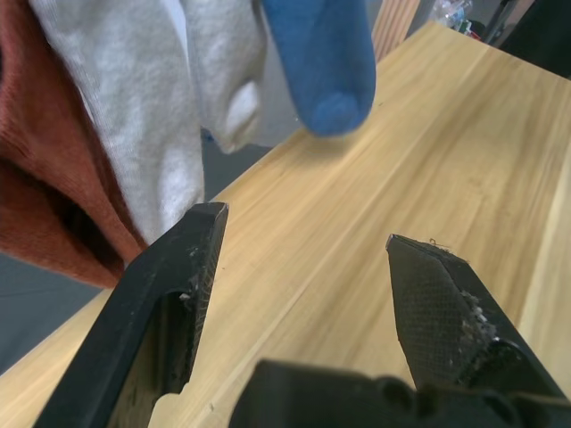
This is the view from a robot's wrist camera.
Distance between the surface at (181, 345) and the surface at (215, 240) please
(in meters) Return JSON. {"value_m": 0.024}
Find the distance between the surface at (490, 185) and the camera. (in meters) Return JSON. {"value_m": 0.313}
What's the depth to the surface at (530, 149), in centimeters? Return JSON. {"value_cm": 34.1}
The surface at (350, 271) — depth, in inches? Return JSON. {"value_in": 10.3}
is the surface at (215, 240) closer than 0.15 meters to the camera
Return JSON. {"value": true}
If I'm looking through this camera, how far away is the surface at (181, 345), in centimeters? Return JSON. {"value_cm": 6.8}
